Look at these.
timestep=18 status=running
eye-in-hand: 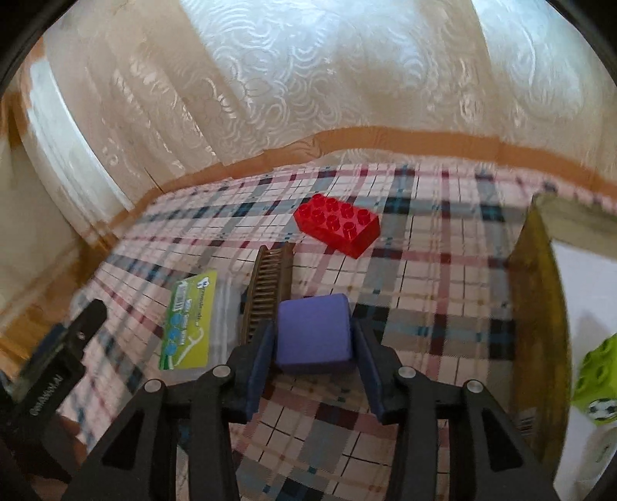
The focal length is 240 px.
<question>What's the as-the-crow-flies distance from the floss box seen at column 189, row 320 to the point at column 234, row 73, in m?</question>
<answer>about 0.252m</answer>
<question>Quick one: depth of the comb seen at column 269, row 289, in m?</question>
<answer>about 0.159m</answer>
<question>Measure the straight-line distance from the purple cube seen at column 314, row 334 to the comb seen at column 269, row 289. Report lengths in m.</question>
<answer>about 0.059m</answer>
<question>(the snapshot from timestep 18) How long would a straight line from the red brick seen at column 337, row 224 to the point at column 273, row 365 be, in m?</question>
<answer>about 0.103m</answer>
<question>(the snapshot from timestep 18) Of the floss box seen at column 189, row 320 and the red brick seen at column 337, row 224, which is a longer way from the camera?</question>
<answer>the red brick</answer>
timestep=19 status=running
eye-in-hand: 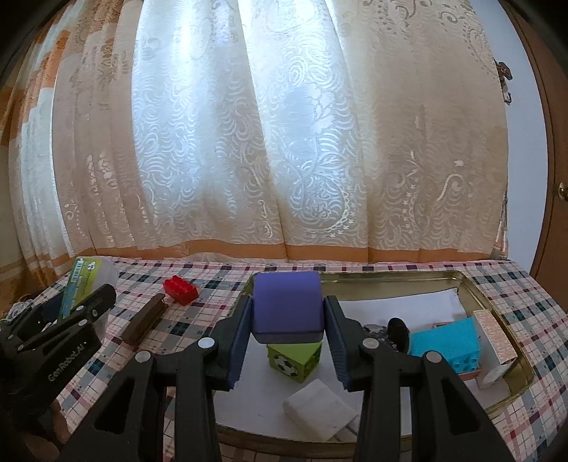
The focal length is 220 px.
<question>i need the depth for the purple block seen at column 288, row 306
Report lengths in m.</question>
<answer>about 0.112m</answer>
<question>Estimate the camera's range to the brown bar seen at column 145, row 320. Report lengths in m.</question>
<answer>about 0.232m</answer>
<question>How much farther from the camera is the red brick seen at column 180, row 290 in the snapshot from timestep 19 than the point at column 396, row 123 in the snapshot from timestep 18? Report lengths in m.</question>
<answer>0.092m</answer>
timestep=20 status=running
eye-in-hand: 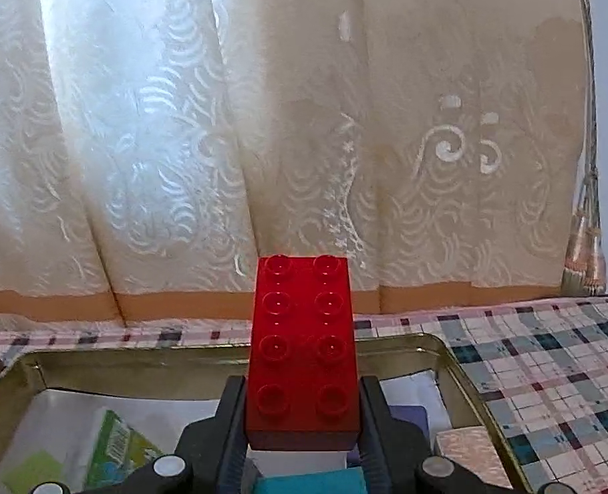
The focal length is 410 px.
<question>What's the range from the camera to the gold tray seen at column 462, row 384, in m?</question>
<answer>about 0.207m</answer>
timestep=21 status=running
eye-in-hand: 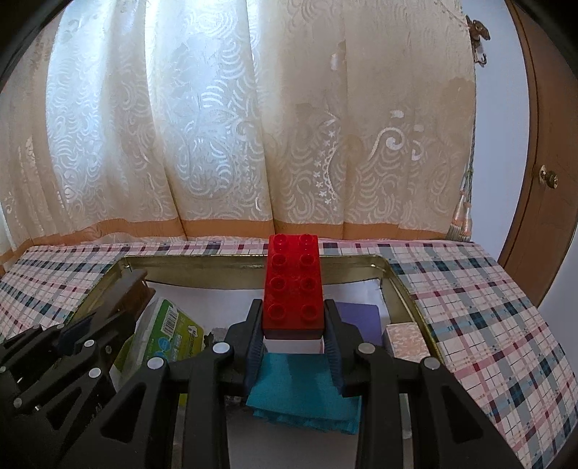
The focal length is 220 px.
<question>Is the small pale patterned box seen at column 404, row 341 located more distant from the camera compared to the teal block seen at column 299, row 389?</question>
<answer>yes</answer>
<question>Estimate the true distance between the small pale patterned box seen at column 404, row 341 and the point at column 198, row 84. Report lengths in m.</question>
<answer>about 0.328m</answer>
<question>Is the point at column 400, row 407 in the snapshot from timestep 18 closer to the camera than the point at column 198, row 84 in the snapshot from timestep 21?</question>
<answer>yes</answer>
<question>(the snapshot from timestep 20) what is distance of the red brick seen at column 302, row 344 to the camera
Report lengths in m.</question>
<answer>about 0.116m</answer>
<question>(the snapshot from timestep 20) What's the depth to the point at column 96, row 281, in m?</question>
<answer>about 0.355m</answer>
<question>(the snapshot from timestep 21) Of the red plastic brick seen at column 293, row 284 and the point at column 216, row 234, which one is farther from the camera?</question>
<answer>the point at column 216, row 234</answer>
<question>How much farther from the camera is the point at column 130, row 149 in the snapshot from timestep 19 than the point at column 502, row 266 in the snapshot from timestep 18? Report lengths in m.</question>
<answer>0.204m</answer>
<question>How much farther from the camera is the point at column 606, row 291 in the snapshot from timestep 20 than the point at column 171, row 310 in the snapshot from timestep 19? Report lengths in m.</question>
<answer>0.154m</answer>
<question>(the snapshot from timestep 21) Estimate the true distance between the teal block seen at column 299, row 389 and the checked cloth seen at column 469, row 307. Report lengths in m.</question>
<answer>about 0.234m</answer>
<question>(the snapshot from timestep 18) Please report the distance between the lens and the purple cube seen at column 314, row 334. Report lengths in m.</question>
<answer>about 0.112m</answer>
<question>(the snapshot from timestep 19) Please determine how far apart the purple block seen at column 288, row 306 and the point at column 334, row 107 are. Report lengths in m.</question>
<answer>about 0.284m</answer>
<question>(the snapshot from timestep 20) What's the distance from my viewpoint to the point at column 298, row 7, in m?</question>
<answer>about 0.277m</answer>
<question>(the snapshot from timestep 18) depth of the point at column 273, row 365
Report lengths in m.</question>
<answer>about 0.126m</answer>
